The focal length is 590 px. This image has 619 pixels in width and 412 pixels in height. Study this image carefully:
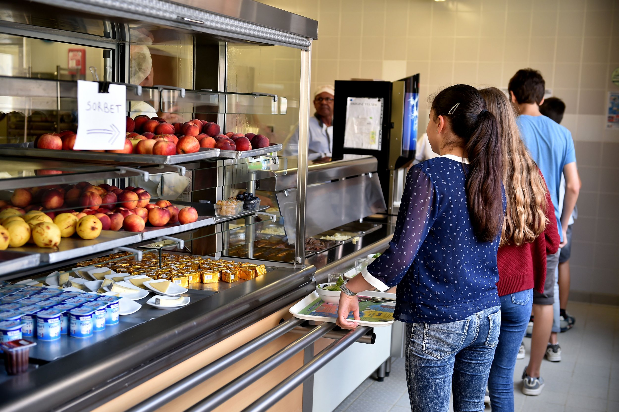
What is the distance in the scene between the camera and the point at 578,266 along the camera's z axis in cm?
568

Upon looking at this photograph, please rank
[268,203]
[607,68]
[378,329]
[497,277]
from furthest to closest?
1. [607,68]
2. [378,329]
3. [268,203]
4. [497,277]

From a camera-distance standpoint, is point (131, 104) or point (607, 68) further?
point (607, 68)

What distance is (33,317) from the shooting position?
5.22 ft

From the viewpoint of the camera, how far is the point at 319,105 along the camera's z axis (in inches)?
233

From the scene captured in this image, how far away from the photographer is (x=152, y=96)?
179 cm

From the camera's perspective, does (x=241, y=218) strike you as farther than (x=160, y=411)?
Yes

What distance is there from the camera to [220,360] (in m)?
1.69

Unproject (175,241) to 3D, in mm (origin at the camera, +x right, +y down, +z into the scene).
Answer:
(-430, 114, 1884)

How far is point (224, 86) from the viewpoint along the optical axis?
2.58 m

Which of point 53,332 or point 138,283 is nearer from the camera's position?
point 53,332

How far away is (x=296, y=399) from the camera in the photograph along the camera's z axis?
8.36 ft

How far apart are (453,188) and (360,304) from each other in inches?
30.9

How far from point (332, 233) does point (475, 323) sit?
1.78 meters

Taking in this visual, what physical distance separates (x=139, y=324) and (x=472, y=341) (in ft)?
3.50

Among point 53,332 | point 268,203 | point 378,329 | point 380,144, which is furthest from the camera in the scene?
point 380,144

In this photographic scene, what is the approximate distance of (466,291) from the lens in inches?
73.2

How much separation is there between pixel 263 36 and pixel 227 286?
931 mm

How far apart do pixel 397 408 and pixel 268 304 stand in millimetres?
1452

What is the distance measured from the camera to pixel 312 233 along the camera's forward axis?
10.1ft

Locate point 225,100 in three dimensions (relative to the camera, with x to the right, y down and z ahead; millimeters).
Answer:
(-317, -396, 2213)

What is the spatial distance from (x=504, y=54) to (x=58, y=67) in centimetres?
475

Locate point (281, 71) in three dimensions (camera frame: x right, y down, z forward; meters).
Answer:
(-0.11, -0.53, 2.33)
